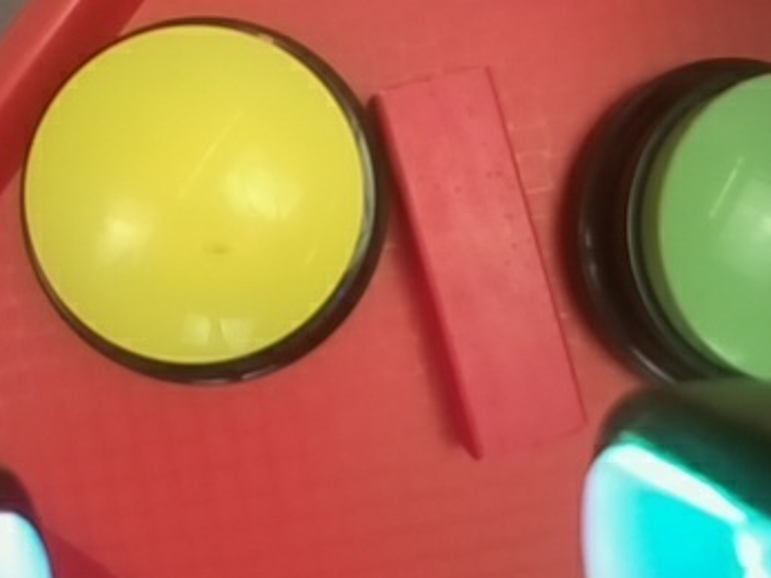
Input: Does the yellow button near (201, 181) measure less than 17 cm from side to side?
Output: Yes.
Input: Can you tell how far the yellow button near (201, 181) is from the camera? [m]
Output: Approximately 0.149 m.
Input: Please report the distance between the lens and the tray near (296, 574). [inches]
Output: Roughly 7.3 in from the viewpoint.
